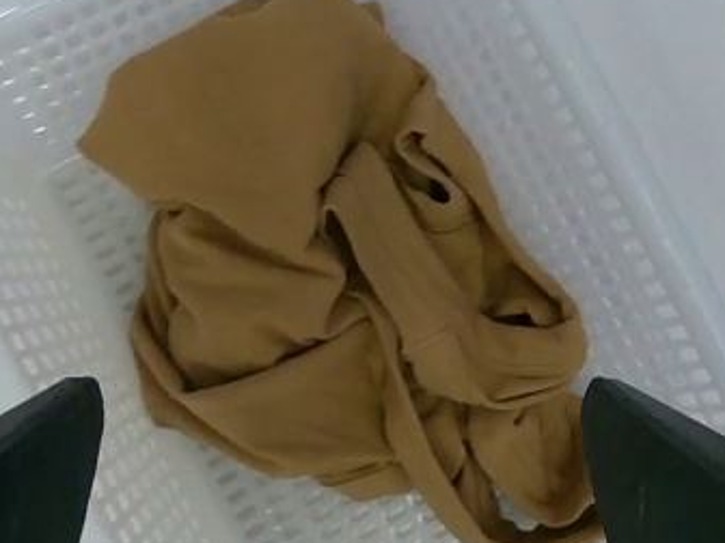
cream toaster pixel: Not in view
lens-to-pixel [417, 511] distance (centimeters): 42.0
basket position in the image: [18, 87]
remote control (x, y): Not in frame
